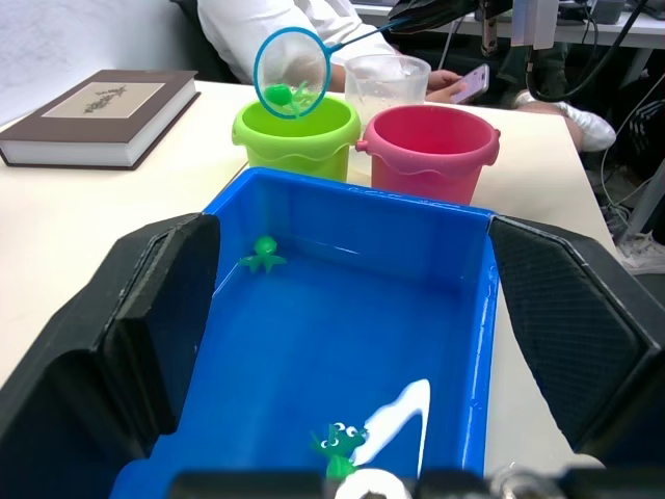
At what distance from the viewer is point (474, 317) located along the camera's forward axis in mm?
199

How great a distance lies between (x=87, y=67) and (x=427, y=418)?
2.551ft

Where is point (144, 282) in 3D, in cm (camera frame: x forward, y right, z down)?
(6.2, -2.8, 0.5)

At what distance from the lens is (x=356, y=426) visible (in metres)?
0.223

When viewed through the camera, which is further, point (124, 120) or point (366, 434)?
point (124, 120)

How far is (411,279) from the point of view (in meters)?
0.310

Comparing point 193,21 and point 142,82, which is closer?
point 142,82

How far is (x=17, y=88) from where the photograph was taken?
0.598 m

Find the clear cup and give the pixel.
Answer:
(387,78)

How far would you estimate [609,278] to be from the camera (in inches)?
2.51

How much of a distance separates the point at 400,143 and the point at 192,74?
43.9 centimetres

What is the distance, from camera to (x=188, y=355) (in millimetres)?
74

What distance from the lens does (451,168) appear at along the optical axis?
0.305 meters

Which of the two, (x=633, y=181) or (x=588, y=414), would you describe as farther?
(x=633, y=181)

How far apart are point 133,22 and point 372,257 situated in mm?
757

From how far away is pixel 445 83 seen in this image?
0.730 m

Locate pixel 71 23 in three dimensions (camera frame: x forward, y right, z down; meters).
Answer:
(0.666, -0.431, -0.370)

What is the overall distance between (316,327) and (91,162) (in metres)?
0.389
